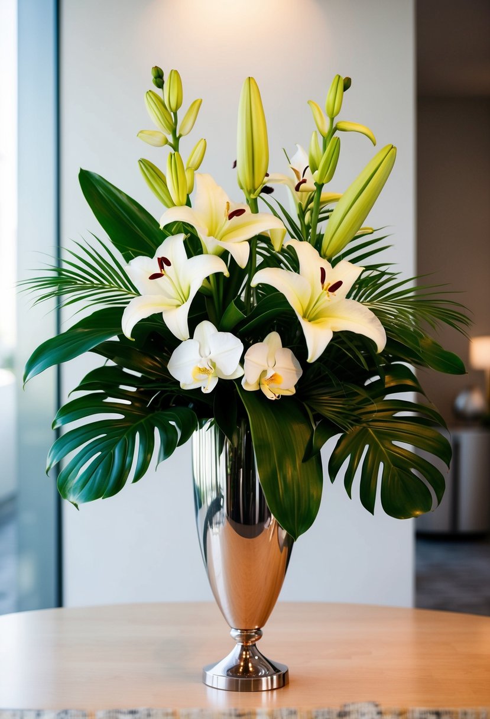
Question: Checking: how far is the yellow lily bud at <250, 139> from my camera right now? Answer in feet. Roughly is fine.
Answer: About 5 feet.

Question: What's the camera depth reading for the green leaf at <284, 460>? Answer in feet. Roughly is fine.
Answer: About 5 feet.

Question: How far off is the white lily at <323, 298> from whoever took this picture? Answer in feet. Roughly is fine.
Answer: About 5 feet.

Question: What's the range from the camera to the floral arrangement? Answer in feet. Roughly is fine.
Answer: About 5 feet.

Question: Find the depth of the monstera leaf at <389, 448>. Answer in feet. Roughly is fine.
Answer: About 5 feet.

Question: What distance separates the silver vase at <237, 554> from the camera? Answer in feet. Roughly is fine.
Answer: About 5 feet.

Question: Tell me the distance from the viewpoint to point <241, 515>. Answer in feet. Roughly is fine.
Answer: About 5 feet.

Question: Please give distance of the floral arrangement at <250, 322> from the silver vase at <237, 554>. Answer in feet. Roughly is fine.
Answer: About 1 foot.

